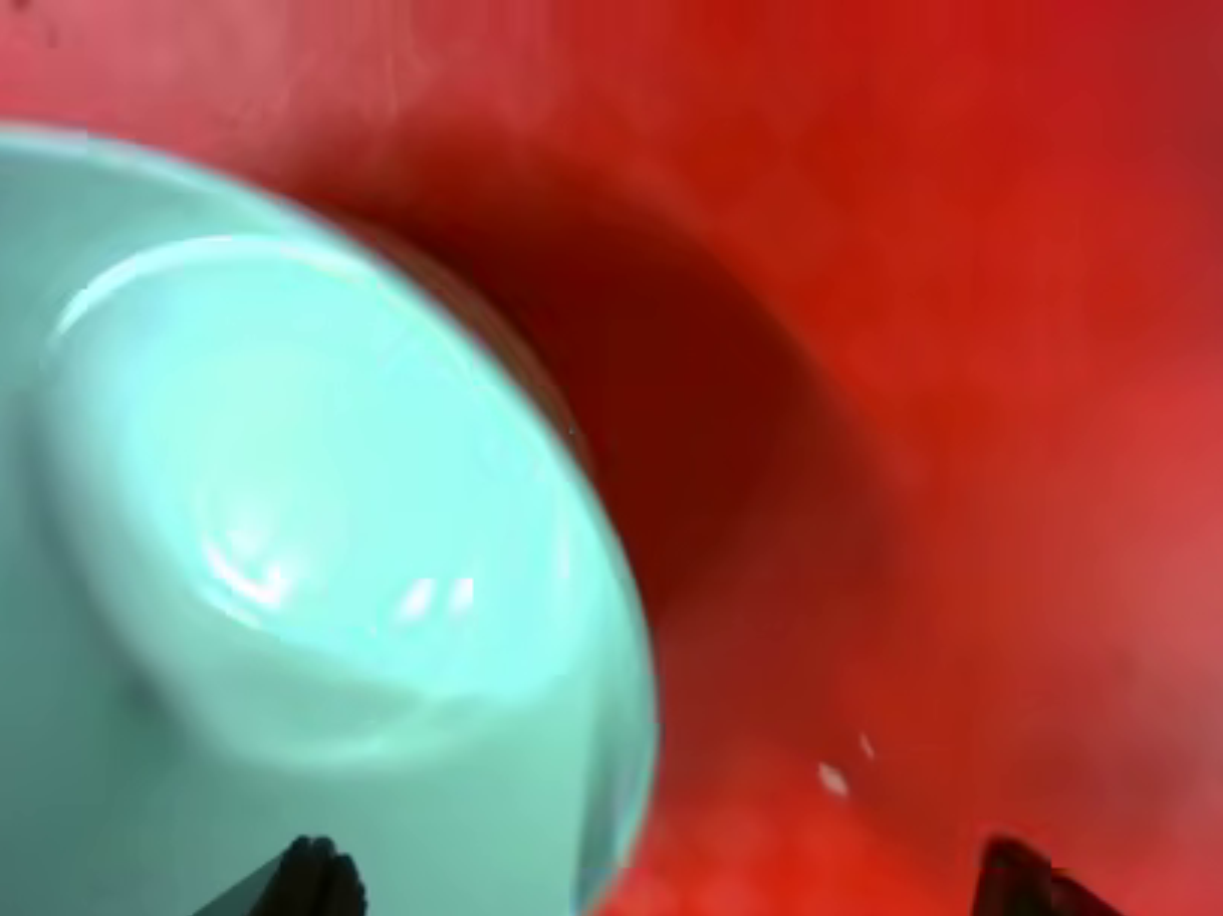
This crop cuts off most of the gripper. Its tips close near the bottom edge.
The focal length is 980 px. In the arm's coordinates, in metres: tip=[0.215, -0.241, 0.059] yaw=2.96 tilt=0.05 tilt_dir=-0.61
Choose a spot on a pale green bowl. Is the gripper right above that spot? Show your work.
Pale green bowl: at (155, 574)
Going straight down, the gripper lands at: (685, 581)
Gap right in the image ≈ -0.086 m
Gap up in the image ≈ 0.001 m
Image right, in the arm's axes = (cos(yaw), sin(yaw)) = (cos(2.96), sin(2.96)) = (-0.984, 0.181)
Image up, in the arm's axes = (-sin(yaw), cos(yaw)) = (-0.181, -0.984)
Move = gap right × image right + gap up × image up = -0.086 × (-0.984, 0.181) + 0.001 × (-0.181, -0.984) = (0.084, -0.017) m
Goal = tip + move = (0.215, -0.241) + (0.084, -0.017) = (0.299, -0.258) m
Length of the move = √(0.084² + (-0.017)²) = 0.086 m
Lined up (within 0.02 m)? 0.086 ≥ 0.02, so no
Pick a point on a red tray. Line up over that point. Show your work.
Red tray: at (1149, 453)
Going straight down, the gripper lands at: (685, 581)
Gap right in the image ≈ 0.068 m
Gap up in the image ≈ 0.023 m
Image right, in the arm's axes = (cos(yaw), sin(yaw)) = (cos(2.96), sin(2.96)) = (-0.984, 0.181)
Image up, in the arm's axes = (-sin(yaw), cos(yaw)) = (-0.181, -0.984)
Move = gap right × image right + gap up × image up = 0.068 × (-0.984, 0.181) + 0.023 × (-0.181, -0.984) = (-0.071, -0.010) m
Goal = tip + move = (0.215, -0.241) + (-0.071, -0.010) = (0.144, -0.251) m
Length of the move = √((-0.071)² + (-0.010)²) = 0.072 m
Lined up before moving (within 0.02 m)? 0.072 ≥ 0.02, so no
